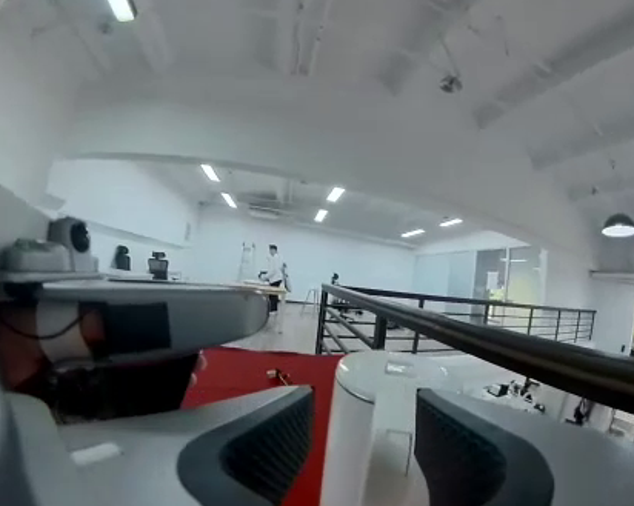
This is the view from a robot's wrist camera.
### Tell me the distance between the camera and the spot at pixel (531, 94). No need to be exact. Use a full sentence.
The camera is separated from the spot at pixel (531, 94) by 1.7 m.

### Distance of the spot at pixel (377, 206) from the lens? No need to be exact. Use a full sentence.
The spot at pixel (377, 206) has a depth from the camera of 6.2 m.

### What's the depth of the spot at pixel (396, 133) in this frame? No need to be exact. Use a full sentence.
Along the camera's viewing axis, the spot at pixel (396, 133) is 2.6 m out.

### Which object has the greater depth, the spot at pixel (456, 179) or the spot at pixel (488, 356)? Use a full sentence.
From the camera's viewpoint, the farther of the spot at pixel (456, 179) and the spot at pixel (488, 356) is the spot at pixel (456, 179).

